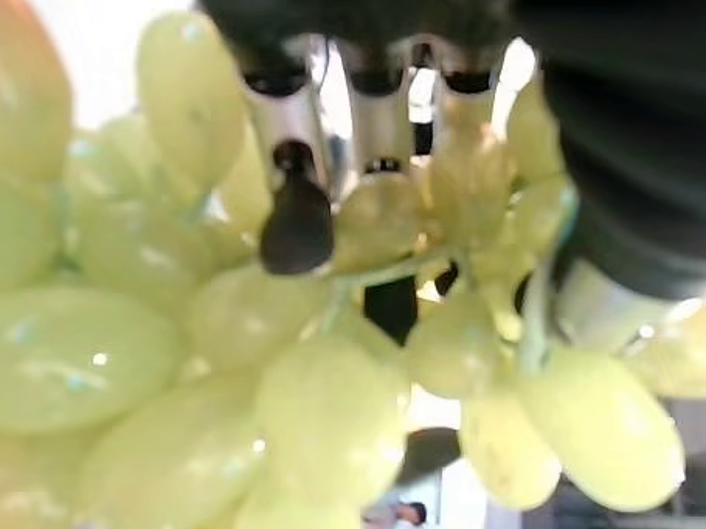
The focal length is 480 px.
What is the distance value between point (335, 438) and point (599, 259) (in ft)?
0.179

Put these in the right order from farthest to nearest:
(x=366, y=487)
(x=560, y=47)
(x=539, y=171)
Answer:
(x=539, y=171) → (x=366, y=487) → (x=560, y=47)

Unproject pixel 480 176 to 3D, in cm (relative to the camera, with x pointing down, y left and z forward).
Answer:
(-2.1, -3.0, 11.3)

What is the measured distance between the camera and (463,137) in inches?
4.54

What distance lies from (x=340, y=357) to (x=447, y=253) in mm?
41

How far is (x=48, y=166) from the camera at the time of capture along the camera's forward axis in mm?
116

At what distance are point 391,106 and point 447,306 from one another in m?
0.047

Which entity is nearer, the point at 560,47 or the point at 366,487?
the point at 560,47

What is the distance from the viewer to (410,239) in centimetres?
11.8

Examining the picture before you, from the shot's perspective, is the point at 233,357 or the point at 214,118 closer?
the point at 233,357

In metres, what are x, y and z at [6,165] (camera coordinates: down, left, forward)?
(-0.019, 0.067, 0.108)

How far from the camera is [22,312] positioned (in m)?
0.090

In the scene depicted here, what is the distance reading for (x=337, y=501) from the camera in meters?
0.087

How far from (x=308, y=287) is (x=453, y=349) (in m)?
0.035

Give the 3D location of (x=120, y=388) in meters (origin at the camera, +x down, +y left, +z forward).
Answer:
(0.022, 0.041, 0.092)

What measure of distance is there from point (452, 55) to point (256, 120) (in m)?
0.042

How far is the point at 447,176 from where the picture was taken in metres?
0.116

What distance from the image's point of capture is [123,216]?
0.117m

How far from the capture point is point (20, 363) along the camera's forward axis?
0.283ft

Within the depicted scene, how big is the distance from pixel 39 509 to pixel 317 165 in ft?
0.276

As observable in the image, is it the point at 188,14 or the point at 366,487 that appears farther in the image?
the point at 188,14

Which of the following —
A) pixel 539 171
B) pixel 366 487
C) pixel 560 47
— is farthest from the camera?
pixel 539 171

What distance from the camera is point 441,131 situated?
120 millimetres
